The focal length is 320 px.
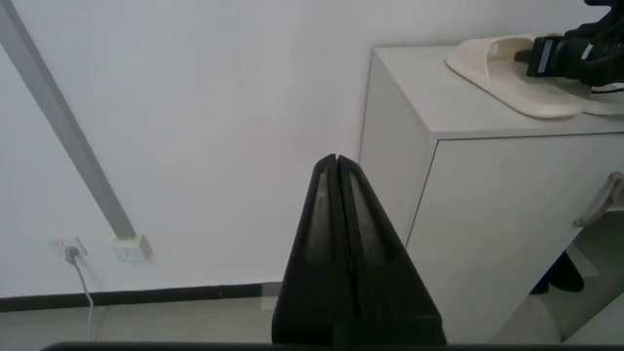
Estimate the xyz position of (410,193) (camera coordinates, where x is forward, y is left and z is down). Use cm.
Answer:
(37.4, -11.9, 1.6)

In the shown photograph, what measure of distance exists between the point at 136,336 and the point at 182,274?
19.6cm

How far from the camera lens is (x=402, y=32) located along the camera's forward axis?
20.53 inches

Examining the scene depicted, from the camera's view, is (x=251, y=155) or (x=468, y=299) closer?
(x=468, y=299)

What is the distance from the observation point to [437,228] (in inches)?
15.67

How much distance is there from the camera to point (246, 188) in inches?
26.85

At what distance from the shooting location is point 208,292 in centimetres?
89.2

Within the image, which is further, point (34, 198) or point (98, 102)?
point (34, 198)

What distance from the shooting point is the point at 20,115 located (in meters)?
0.542

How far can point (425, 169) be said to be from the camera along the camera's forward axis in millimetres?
336

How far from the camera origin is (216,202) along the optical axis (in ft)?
2.297

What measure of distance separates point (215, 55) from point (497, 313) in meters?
0.678

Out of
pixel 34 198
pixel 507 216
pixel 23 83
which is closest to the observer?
pixel 507 216

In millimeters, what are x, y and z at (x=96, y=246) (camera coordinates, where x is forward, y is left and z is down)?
(753, 515, 160)

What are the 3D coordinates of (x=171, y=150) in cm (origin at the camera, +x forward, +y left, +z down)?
(61.1, 26.9, -5.6)

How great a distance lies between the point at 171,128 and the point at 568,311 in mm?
929

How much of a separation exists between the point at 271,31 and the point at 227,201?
367 mm

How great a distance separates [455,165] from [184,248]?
67.1 centimetres

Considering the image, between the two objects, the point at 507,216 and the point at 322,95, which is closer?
the point at 507,216

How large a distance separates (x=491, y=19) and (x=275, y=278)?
76.9cm

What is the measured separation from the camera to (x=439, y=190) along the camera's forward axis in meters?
0.355

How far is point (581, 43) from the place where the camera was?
31.6 cm

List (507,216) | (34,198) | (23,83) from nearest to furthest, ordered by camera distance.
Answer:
(507,216), (23,83), (34,198)
